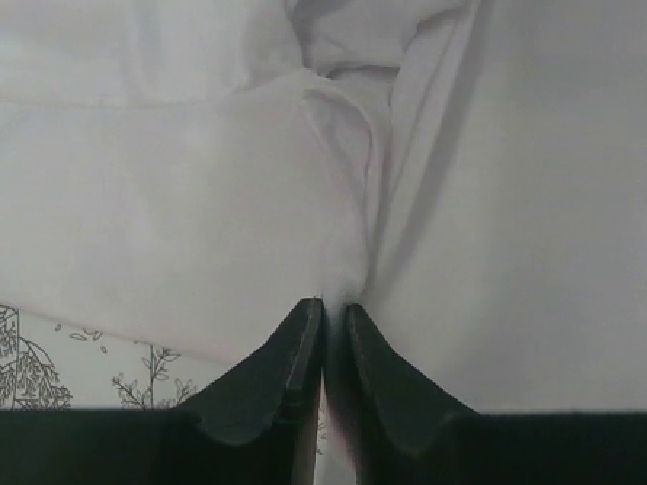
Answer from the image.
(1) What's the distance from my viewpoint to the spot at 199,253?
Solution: Its depth is about 19.2 cm.
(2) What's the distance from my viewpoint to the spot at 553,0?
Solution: Its depth is about 16.8 cm.
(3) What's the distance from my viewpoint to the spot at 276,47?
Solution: Its depth is about 18.4 cm.
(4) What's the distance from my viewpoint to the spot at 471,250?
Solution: Its depth is about 17.4 cm.
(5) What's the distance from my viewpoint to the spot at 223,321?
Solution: Its depth is about 19.0 cm.
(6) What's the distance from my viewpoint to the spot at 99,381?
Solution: Its depth is about 20.6 cm.
